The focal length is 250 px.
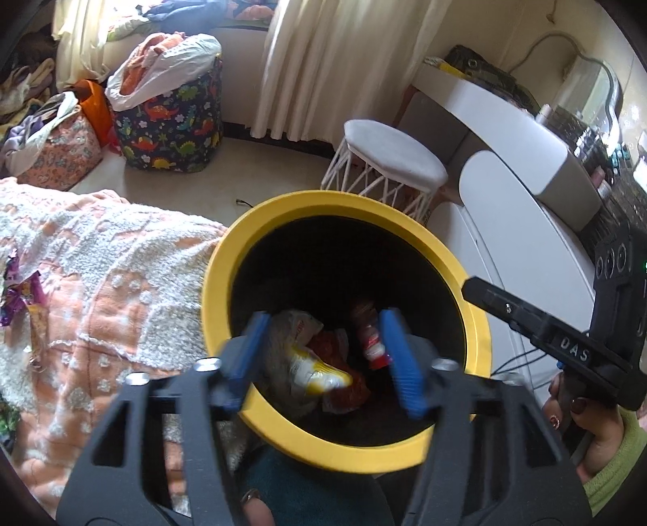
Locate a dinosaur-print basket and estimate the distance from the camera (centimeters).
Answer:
(170,126), 72.8 centimeters

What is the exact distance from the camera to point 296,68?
0.831 m

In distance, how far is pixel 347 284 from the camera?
0.346 metres

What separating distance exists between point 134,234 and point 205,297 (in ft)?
0.385

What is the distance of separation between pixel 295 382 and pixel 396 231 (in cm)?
23.4

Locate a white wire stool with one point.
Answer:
(388,162)

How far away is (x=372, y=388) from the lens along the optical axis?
34.3 centimetres

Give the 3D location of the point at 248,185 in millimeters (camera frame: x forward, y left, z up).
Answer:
(1028, 329, 316)

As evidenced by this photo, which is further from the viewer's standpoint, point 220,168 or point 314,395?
point 220,168

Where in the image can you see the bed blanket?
(101, 283)

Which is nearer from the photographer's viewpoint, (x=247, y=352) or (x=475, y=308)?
(x=247, y=352)

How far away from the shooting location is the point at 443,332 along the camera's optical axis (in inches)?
10.04

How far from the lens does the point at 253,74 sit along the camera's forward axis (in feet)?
2.986

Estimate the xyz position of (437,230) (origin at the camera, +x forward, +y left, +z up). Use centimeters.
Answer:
(70.5, -35.0, 8.3)

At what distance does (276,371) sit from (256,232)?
201 mm

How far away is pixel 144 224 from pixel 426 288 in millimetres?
321

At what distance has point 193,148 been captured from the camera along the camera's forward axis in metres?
0.881

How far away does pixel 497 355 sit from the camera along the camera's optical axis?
0.393 m

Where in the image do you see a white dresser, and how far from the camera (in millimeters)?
[506,194], 445 millimeters

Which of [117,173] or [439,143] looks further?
[439,143]

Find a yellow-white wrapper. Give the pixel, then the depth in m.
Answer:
(311,370), 0.308 m

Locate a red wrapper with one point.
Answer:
[370, 344]

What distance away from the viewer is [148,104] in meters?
0.612
